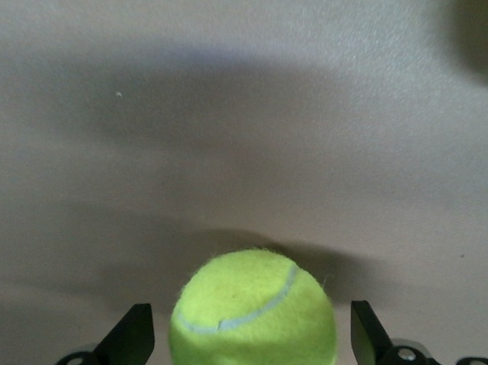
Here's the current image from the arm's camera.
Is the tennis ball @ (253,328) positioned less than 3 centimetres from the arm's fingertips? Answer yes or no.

no

